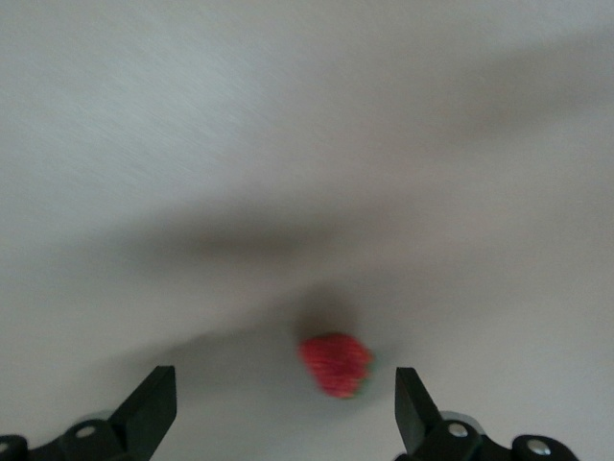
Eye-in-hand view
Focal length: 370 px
Please report the distance between the fingertips and the red strawberry at (338,360). [metres]
Roughly 0.034 m.
